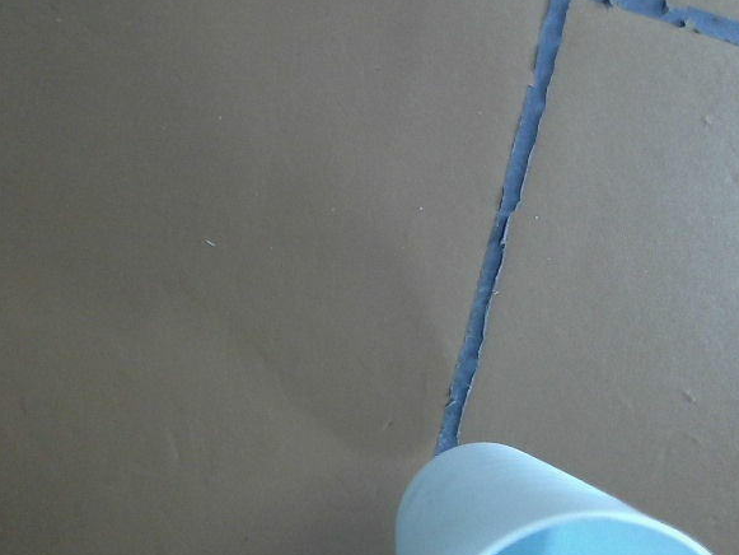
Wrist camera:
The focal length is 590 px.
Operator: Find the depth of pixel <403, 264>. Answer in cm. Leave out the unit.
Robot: 26.0
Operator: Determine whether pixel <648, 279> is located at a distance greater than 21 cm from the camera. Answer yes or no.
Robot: yes
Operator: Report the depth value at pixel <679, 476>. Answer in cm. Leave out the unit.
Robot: 28.2
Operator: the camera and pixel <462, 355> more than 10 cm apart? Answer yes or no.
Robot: yes
